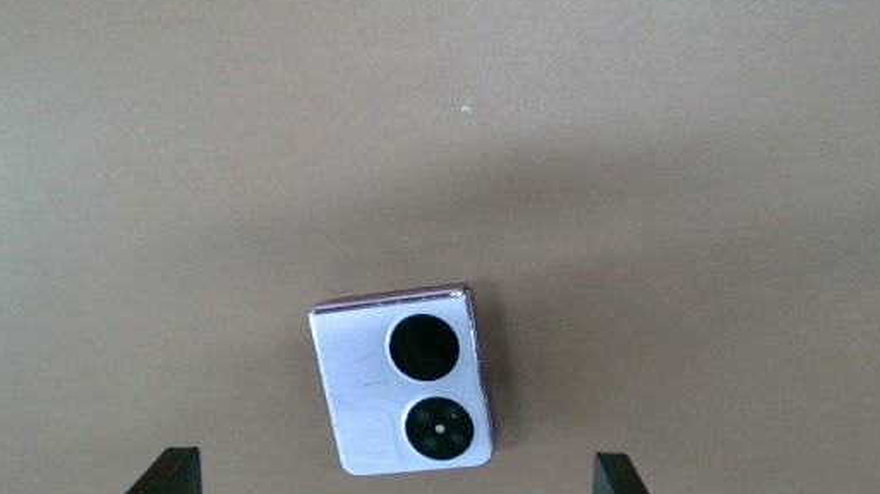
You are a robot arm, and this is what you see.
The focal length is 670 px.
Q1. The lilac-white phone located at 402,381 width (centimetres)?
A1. Close to 7.3cm.

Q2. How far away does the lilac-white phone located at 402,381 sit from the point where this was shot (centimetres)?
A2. Maybe 30.1cm.

